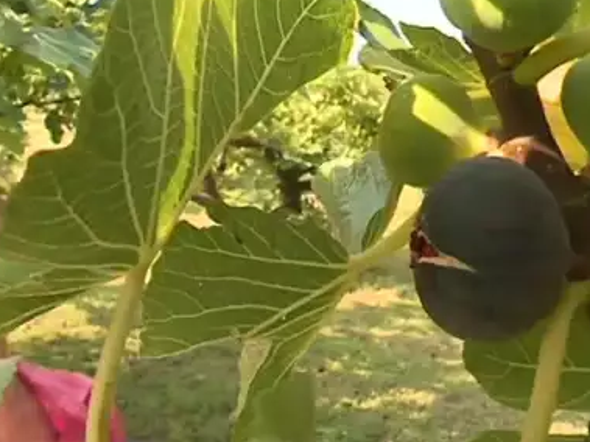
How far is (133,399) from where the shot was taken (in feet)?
10.6

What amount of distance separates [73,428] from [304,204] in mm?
2126

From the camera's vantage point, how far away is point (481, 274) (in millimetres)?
356

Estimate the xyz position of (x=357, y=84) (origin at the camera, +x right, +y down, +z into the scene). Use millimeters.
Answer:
(164, -358, 3144)

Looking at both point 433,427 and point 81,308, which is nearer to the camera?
point 433,427

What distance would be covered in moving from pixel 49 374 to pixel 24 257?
0.72 meters

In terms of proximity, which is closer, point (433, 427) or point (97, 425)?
point (97, 425)

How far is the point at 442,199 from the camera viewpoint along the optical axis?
0.36 m

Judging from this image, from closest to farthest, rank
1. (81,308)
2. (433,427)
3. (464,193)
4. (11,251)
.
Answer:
(464,193) < (11,251) < (433,427) < (81,308)

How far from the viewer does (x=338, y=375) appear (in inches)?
137

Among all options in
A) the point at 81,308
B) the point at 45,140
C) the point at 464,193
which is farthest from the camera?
the point at 81,308

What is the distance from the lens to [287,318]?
49 cm

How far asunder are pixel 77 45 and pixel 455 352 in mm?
2158

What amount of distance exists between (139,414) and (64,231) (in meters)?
2.72

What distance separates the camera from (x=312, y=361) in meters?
3.56

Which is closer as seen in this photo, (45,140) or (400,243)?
(400,243)

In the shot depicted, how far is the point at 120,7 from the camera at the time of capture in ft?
1.28

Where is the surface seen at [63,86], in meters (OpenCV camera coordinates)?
(-0.51, -0.30, 2.67)

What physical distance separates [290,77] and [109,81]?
3.1 inches

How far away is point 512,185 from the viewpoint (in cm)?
35

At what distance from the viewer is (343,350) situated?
372 cm

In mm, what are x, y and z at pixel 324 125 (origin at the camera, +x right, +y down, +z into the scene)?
(86, -277, 3470)

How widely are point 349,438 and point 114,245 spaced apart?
2.65 meters
